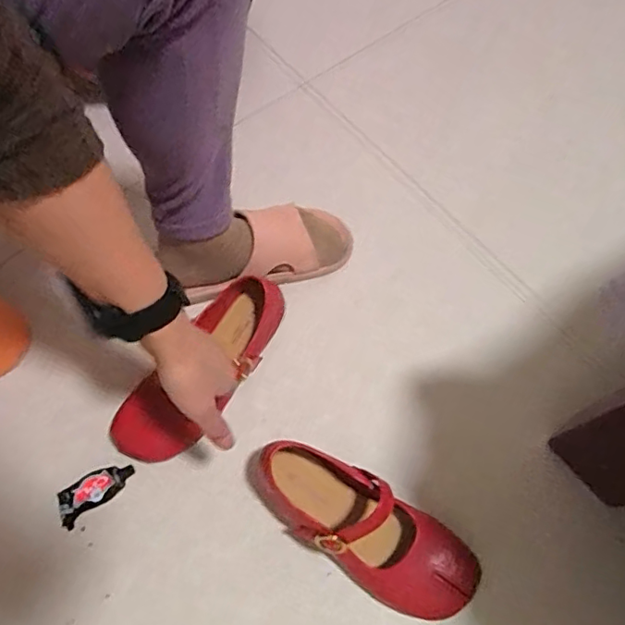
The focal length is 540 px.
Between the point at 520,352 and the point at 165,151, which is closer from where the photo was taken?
the point at 165,151

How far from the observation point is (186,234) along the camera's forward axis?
1.969 ft

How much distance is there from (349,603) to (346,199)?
0.539 m

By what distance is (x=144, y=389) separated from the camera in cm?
62.1

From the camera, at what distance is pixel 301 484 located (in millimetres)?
581

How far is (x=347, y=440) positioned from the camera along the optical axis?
641 millimetres

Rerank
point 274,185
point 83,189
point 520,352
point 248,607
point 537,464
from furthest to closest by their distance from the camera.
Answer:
point 274,185 > point 520,352 > point 537,464 > point 248,607 > point 83,189

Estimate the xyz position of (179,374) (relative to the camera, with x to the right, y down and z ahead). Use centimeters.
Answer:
(-10.9, 5.1, 44.0)

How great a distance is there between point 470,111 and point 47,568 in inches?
40.47

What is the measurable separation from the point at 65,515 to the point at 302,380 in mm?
309

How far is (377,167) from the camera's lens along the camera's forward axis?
820 mm

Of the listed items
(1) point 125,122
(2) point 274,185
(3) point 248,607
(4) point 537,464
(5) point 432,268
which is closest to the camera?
(1) point 125,122

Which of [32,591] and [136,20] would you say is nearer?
[136,20]

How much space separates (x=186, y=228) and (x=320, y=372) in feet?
0.805

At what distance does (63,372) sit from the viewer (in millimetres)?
676

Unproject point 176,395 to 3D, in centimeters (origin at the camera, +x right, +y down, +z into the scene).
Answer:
(-11.4, 6.9, 44.6)

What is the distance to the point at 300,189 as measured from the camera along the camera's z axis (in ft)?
2.696

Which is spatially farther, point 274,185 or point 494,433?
point 274,185

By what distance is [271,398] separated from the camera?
66.7cm

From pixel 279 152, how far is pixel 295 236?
224 mm

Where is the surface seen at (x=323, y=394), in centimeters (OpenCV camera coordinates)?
(1.3, 10.3, 67.1)

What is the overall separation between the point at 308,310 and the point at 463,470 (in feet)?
0.933

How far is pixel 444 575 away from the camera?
525 mm
